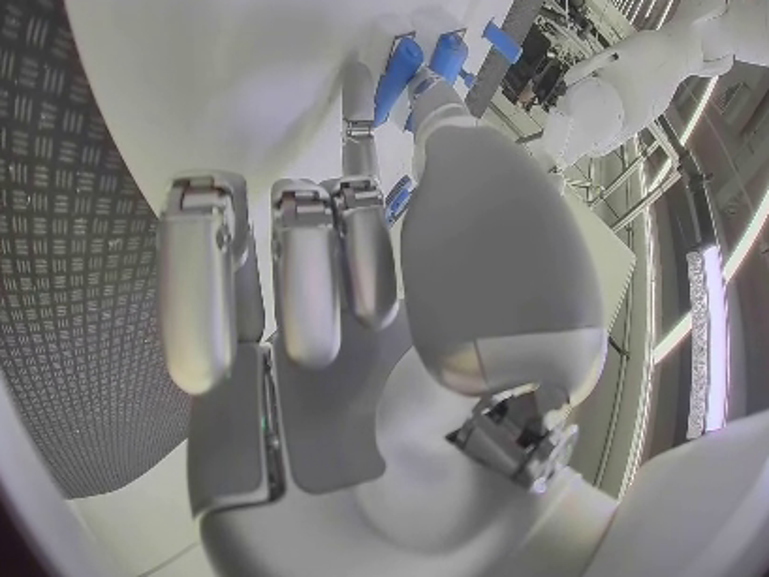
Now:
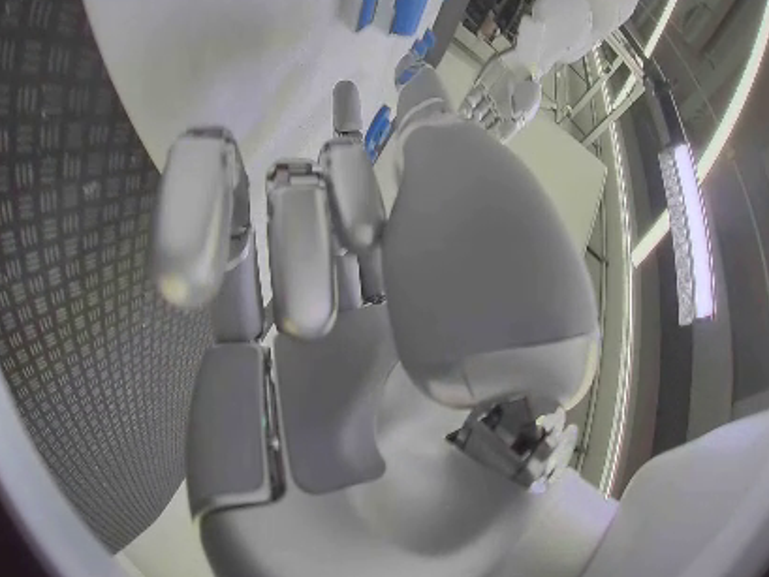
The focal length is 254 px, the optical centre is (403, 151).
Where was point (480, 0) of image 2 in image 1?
[520, 68]
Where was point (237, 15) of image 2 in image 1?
[249, 125]
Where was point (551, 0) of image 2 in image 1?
[582, 93]
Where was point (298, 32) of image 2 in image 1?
[309, 132]
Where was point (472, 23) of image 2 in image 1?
[511, 91]
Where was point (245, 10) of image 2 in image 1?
[256, 120]
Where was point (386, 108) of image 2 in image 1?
[407, 181]
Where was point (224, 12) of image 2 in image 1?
[236, 123]
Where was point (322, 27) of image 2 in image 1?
[335, 125]
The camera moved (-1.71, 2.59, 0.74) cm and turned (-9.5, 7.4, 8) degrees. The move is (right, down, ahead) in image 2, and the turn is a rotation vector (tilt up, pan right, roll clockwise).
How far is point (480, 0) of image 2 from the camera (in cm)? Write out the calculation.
Same point in image 1: (520, 68)
Lens distortion: too large to triangulate
Depth ≈ 180.5 cm
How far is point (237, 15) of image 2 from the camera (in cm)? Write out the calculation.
Same point in image 1: (249, 125)
Lens distortion: too large to triangulate
Depth ≈ 7.5 cm
